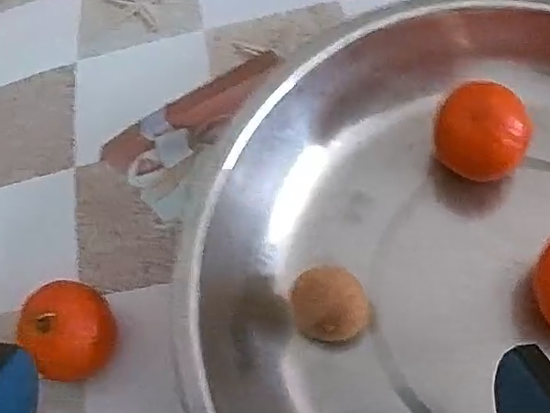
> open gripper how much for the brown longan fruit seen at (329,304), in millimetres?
26 mm
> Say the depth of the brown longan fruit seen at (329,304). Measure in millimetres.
176 mm
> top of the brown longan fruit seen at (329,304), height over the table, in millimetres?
19 mm
